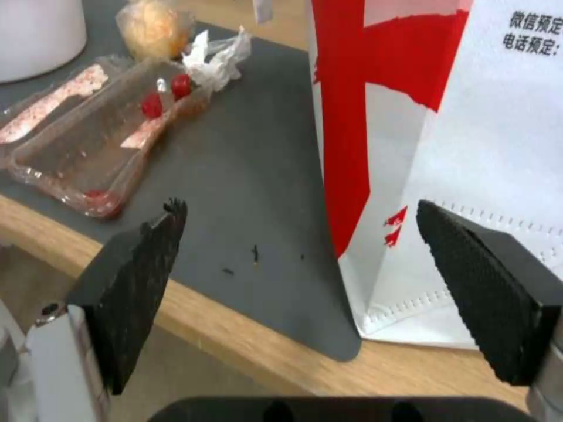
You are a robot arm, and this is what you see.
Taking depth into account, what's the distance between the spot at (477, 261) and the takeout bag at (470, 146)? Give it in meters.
about 0.061 m
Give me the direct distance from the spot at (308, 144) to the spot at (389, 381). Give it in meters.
about 0.211 m
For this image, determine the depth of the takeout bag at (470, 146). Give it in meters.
about 0.131 m
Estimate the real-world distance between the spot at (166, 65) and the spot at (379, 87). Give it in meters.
about 0.311 m
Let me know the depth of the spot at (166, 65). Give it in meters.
about 0.364 m
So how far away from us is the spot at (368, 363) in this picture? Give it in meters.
about 0.196 m
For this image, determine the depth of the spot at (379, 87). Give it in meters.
about 0.142 m
